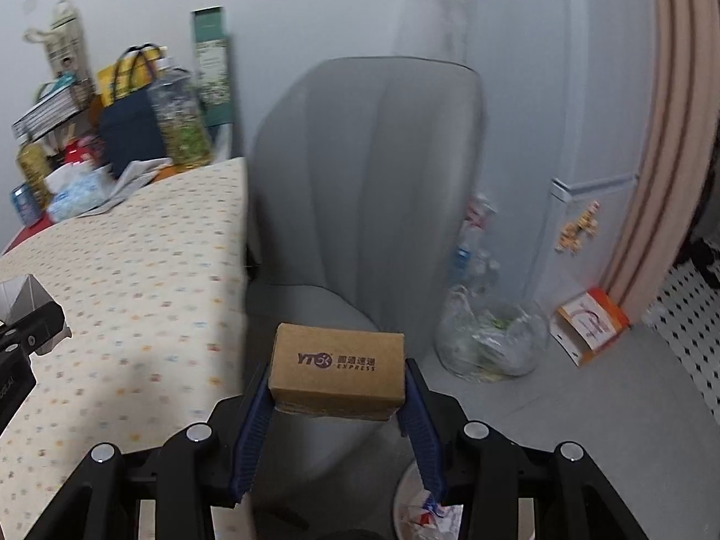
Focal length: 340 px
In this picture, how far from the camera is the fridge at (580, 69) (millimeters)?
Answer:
466 mm.
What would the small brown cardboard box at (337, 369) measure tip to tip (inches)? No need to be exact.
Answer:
2 in.
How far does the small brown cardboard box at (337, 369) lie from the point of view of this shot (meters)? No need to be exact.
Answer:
0.11 m.
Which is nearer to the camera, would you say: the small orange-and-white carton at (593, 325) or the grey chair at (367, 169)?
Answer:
The grey chair.
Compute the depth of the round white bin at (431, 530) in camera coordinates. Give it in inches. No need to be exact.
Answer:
21 in.
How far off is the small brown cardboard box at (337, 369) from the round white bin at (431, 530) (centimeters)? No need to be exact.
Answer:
67 cm.
